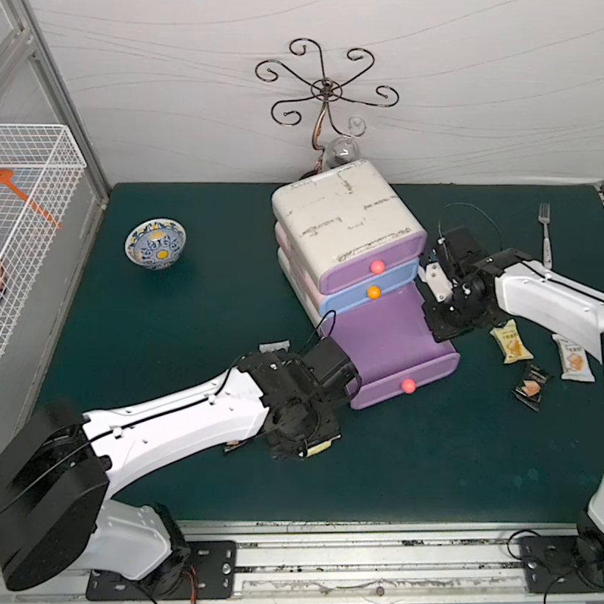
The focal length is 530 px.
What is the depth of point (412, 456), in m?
0.85
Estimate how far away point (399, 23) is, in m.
0.97
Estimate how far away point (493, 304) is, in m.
0.69
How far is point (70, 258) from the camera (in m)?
1.16
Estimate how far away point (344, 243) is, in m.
0.86
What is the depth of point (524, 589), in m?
0.74
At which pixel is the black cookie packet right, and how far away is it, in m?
(529, 390), 0.910 m
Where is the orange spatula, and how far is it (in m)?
(1, 175), 0.794 m
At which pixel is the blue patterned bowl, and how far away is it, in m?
(154, 243), 1.103 m
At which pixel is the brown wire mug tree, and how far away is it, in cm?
(330, 95), 94.3 cm
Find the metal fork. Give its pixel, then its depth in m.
(545, 212), 1.197 m
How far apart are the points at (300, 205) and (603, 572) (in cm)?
65.9
